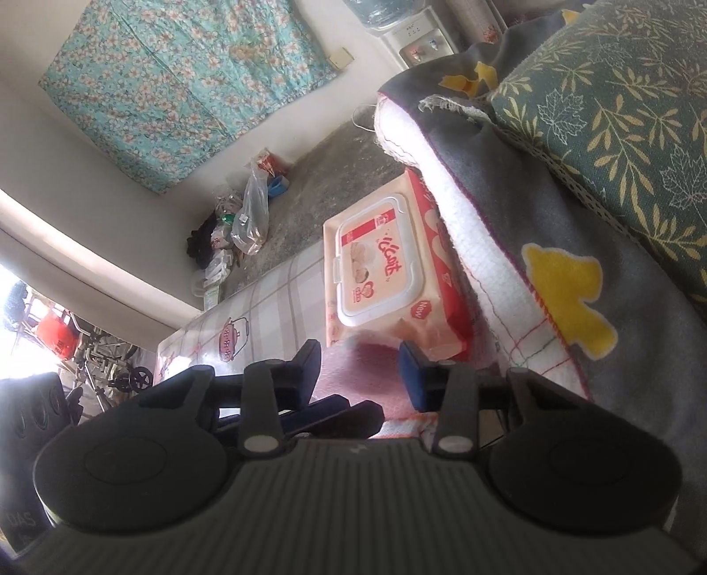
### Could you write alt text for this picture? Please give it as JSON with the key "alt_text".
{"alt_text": "Black gripper in front of a peach and red packet and patterned fabrics, in a room with a floral cloth on the wall"}

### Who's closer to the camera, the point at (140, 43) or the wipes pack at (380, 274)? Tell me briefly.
The wipes pack at (380, 274) is closest.

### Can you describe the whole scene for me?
A black gripper reaches over a room with a bare grey floor, pale walls and a flowered turquoise cloth hanging on one wall. Various fabrics and a packet sit in front of it, with bags on the floor behind. A bright opening on the left shows what looks like a bicycle outside.

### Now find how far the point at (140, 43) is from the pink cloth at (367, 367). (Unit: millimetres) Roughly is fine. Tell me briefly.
My estimate is 1946 mm.

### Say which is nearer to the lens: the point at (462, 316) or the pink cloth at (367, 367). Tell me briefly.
The pink cloth at (367, 367) is nearer.

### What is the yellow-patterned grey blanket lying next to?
It lies next to a green cushion-like item printed with leaves.

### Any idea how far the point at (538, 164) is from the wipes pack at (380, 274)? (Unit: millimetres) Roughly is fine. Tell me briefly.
Around 129 mm.

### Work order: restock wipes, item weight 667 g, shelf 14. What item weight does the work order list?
667 g

